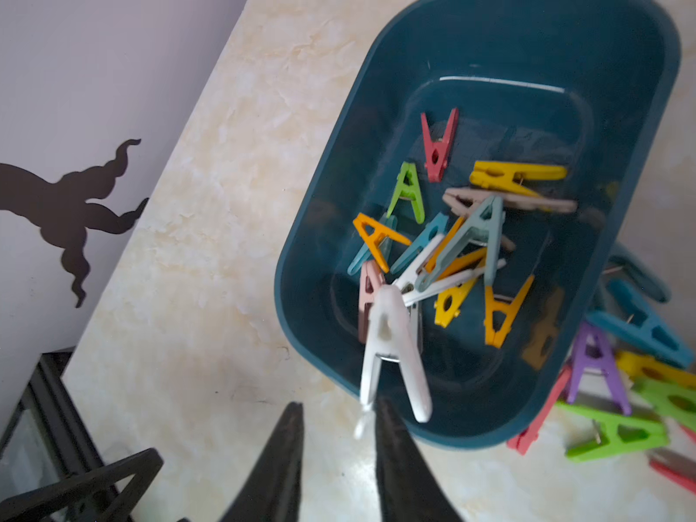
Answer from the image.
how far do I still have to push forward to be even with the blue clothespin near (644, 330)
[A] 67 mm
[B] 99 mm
A
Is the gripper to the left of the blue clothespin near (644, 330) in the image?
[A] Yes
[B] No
A
